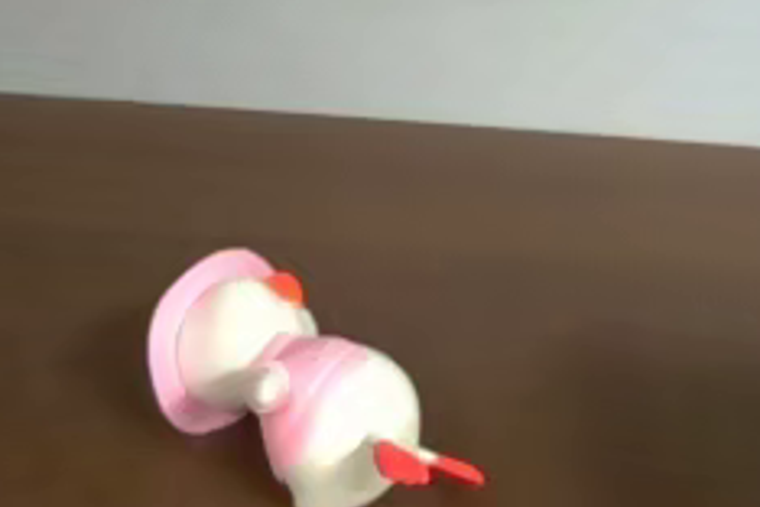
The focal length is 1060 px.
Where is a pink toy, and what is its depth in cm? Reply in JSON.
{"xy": [245, 355], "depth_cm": 35.0}
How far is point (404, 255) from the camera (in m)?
0.489
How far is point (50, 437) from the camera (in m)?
0.367
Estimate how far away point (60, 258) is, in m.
0.465
